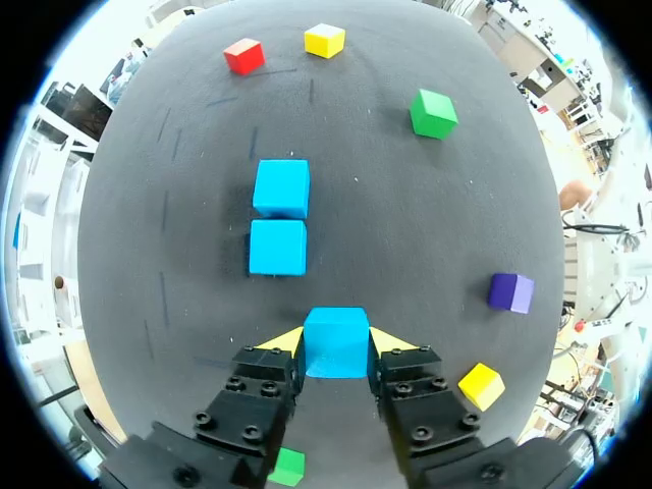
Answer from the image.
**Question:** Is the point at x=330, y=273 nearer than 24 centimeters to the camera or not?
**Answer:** Yes

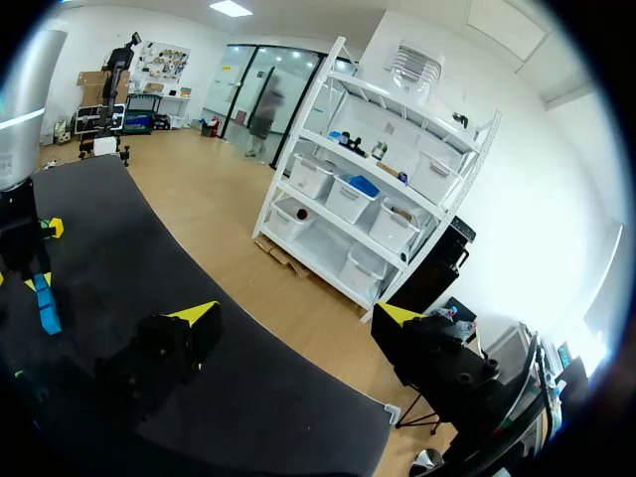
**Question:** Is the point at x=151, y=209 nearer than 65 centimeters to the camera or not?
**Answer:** Yes

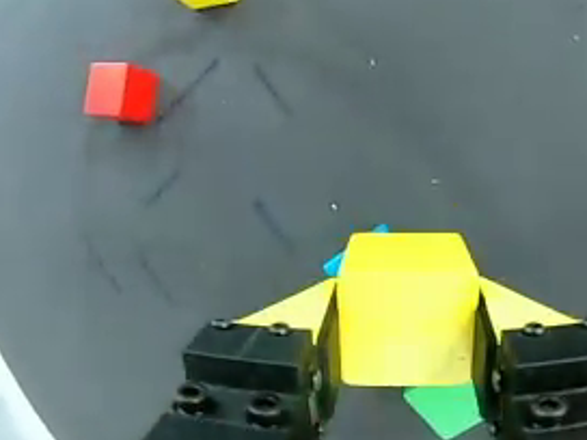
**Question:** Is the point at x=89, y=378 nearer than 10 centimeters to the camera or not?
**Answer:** No

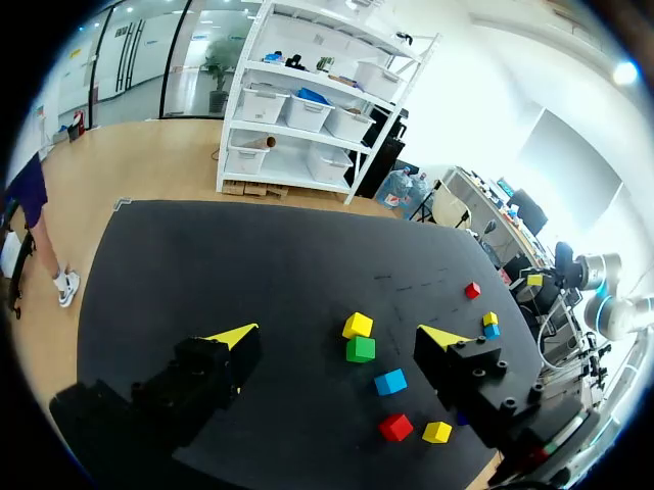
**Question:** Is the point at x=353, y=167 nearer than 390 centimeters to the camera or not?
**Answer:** Yes

